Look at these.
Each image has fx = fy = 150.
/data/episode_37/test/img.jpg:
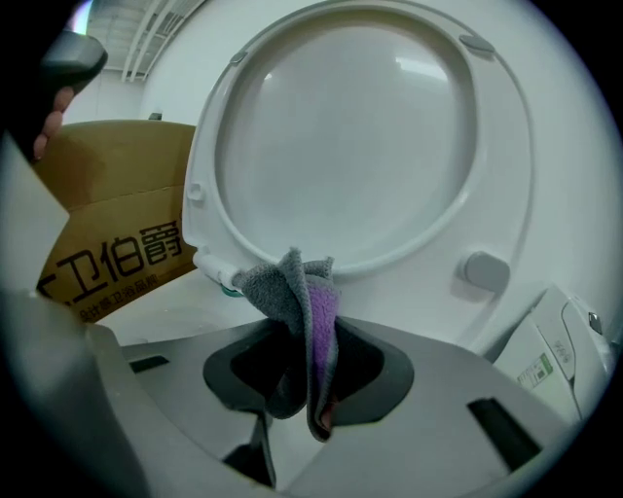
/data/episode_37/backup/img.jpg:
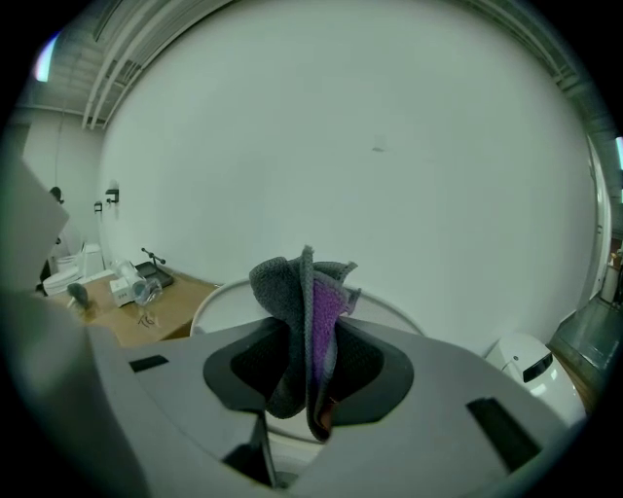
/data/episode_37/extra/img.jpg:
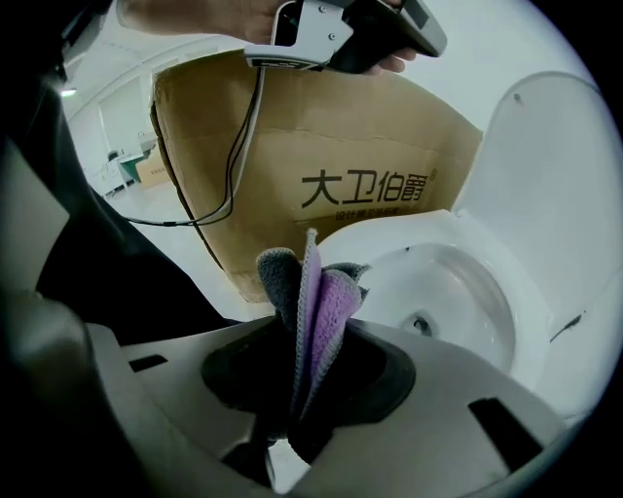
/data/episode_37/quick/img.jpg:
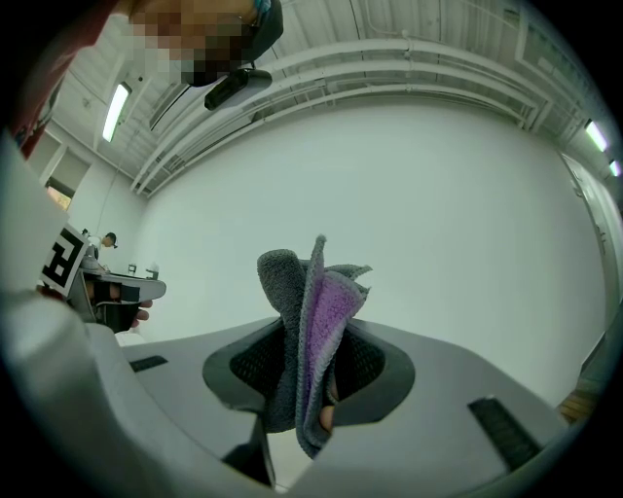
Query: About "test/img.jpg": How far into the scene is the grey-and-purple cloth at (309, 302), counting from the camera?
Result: About 8.5 centimeters.
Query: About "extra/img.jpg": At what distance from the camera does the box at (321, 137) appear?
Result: It's 20.9 centimeters away.
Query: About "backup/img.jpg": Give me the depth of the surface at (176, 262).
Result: Roughly 44.0 centimeters.
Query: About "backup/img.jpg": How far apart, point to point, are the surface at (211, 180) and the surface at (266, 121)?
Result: It comes to 22.7 centimeters.
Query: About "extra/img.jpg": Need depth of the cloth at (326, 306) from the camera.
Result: Depth: 8.1 centimeters.
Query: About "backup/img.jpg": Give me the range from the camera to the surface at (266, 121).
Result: Roughly 30.7 centimeters from the viewpoint.
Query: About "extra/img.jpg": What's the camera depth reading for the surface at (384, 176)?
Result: Maybe 28.4 centimeters.
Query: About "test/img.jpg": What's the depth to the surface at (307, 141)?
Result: That's 10.5 centimeters.
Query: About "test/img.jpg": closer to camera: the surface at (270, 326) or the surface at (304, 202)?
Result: The surface at (270, 326), by the look of it.
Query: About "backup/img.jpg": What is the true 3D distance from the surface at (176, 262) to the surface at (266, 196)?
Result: Just about 45.4 centimeters.
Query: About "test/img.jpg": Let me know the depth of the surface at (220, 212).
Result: About 15.8 centimeters from the camera.
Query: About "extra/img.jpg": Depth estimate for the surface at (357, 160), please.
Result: About 24.9 centimeters from the camera.
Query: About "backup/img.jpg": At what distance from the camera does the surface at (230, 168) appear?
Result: Depth: 34.4 centimeters.
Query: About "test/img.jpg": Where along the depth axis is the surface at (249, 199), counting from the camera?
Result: I'd say 14.2 centimeters.
